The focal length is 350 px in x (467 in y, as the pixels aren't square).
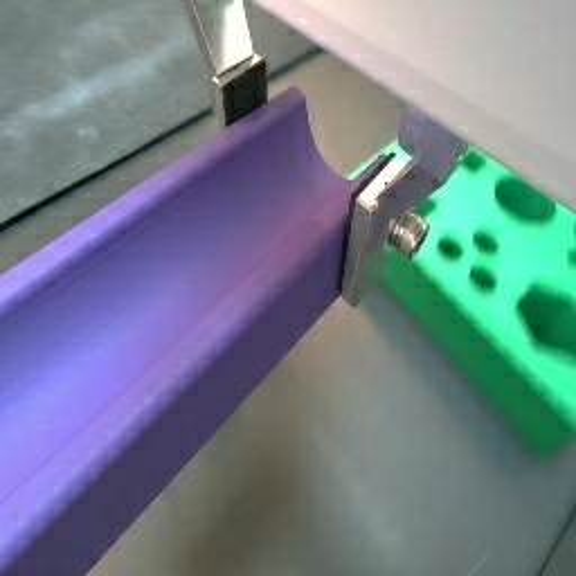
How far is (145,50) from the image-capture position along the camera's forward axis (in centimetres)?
45.2

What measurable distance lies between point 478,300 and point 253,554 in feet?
0.714

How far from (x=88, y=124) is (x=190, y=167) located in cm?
36.3

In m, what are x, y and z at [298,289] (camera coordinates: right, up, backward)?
(0.006, 0.000, -0.121)

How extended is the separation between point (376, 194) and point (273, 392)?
207 millimetres

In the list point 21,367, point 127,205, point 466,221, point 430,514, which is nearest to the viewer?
point 21,367

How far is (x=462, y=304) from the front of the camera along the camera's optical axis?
270mm

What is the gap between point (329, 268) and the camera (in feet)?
0.431

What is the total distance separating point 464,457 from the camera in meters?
0.264

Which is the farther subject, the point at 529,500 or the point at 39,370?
the point at 529,500

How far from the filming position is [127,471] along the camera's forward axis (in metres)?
0.096

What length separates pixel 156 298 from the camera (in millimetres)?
124

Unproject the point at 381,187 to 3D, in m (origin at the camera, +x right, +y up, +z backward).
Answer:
(0.032, 0.024, -0.112)

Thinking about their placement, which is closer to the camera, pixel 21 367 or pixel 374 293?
pixel 21 367

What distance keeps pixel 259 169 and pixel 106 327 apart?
79 mm

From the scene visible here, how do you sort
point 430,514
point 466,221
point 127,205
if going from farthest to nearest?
point 466,221
point 430,514
point 127,205

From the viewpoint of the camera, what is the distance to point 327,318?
327mm

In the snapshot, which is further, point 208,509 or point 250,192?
point 208,509

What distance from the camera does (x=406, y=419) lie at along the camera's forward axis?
11.01 inches

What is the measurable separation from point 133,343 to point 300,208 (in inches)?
3.06

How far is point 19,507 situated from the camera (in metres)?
0.081

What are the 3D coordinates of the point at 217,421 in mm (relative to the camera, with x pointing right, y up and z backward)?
(-22, -35, -121)

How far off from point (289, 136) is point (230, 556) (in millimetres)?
210
